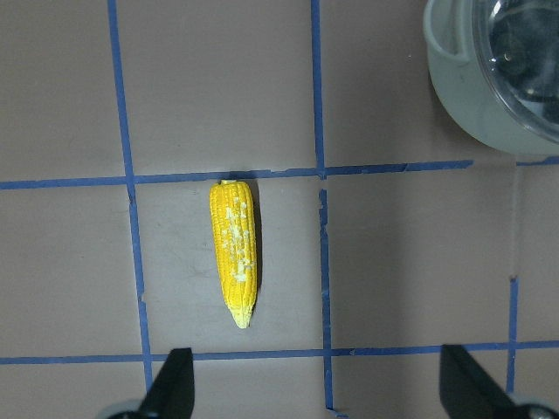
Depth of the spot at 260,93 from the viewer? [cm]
48.3 cm
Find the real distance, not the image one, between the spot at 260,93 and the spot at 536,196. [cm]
35.8 cm
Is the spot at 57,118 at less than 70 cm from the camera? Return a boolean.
true
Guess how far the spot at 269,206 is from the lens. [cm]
50.3 cm
